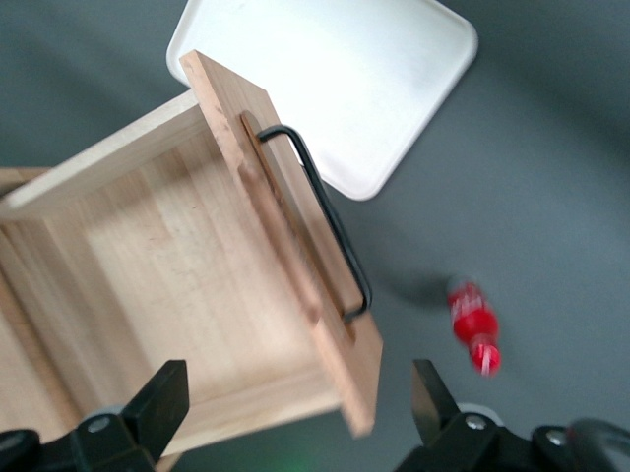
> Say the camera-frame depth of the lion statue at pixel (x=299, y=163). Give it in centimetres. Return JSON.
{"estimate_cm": null}
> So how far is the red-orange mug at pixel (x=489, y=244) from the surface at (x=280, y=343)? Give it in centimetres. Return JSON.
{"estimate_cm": null}
